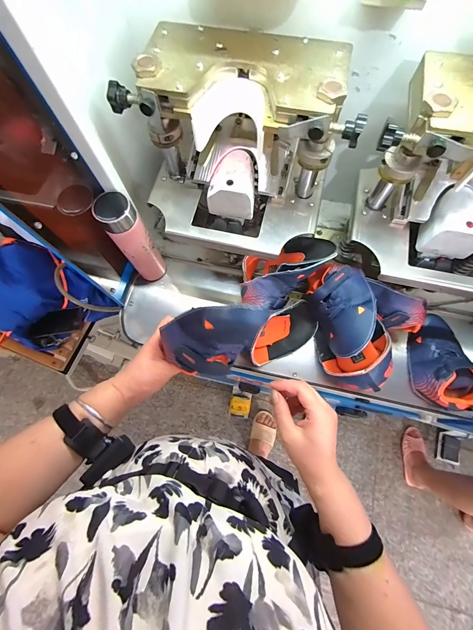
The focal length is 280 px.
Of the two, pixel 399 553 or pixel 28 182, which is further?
pixel 399 553

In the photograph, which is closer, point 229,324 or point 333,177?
point 229,324

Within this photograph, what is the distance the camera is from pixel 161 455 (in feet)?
1.191

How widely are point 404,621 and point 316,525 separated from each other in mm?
109

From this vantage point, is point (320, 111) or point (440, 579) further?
point (440, 579)

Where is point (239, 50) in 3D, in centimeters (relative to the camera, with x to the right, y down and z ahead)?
(0.4, -36.6, 38.8)

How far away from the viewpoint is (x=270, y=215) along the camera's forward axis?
0.508 m

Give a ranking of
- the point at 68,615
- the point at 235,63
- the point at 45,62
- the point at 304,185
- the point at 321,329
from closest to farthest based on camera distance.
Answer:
the point at 68,615 → the point at 45,62 → the point at 235,63 → the point at 304,185 → the point at 321,329

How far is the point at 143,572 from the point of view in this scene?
0.208 metres

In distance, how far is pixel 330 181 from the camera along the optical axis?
2.173ft

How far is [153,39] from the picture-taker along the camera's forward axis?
400 millimetres

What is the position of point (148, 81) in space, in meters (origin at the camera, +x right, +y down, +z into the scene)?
(-0.118, -0.311, 0.373)

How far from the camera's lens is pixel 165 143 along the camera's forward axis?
46.1 centimetres

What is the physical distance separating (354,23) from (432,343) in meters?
0.560

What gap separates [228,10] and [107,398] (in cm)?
62.8

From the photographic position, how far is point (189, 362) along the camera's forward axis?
1.228ft

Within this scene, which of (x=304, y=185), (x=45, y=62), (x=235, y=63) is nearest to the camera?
(x=45, y=62)

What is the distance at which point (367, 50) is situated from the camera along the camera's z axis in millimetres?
431

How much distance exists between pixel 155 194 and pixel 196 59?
0.701 feet

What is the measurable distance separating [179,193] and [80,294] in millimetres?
521

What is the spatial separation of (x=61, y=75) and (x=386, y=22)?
44.7 cm

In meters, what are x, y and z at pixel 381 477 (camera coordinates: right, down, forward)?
(0.643, 0.722, 1.242)

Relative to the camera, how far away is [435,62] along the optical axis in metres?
0.369
